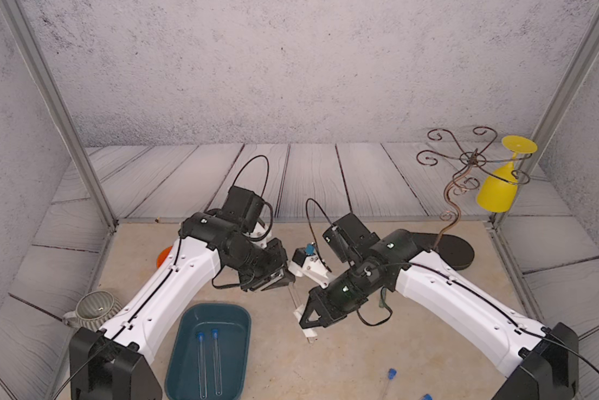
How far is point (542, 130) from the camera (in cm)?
102.3
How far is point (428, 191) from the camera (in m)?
1.20
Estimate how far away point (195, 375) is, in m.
0.91
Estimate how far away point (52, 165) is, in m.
0.98
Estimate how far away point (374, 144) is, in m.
1.08
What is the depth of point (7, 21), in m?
0.82
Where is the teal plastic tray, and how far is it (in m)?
(208, 360), 0.937 m
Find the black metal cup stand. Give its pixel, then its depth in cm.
(471, 165), 92.3 cm
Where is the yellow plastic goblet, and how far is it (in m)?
(496, 192), 0.992 m
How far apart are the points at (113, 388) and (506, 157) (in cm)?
91.6
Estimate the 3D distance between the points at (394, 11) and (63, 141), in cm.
83.3
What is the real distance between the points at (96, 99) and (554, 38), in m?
1.04
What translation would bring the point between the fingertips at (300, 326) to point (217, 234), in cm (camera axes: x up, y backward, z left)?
16.5, 18.1, 12.8
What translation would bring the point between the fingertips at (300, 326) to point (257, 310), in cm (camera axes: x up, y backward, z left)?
-1.0, -26.4, 9.6
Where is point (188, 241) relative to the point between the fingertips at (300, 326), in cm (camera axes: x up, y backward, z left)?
15.6, 19.0, 16.6
